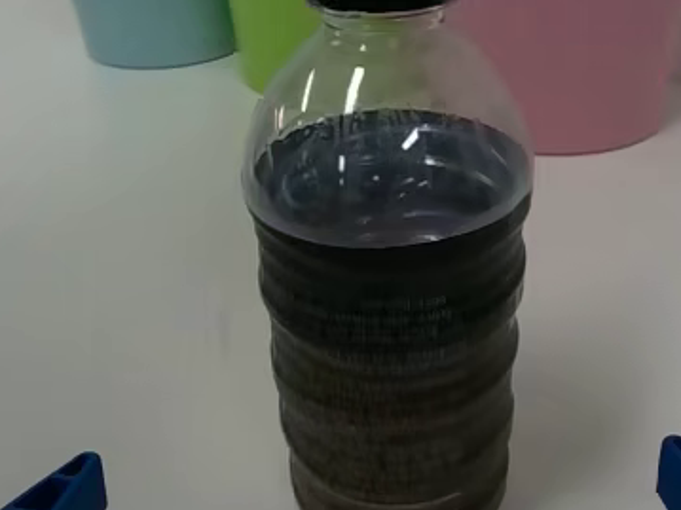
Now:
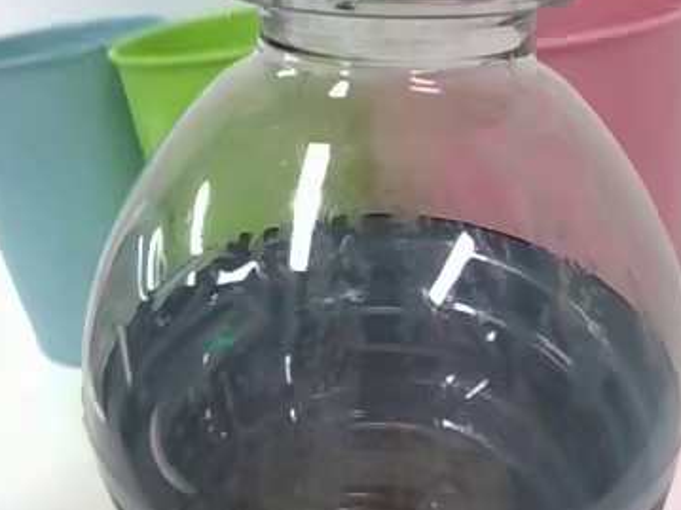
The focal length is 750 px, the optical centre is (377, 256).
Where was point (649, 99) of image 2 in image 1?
out of view
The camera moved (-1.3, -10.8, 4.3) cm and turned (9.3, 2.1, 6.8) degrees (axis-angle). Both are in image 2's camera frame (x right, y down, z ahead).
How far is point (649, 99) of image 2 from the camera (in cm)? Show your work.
In image 1: out of view, so can't triangulate
Depth by eye ≈ 32.2 cm
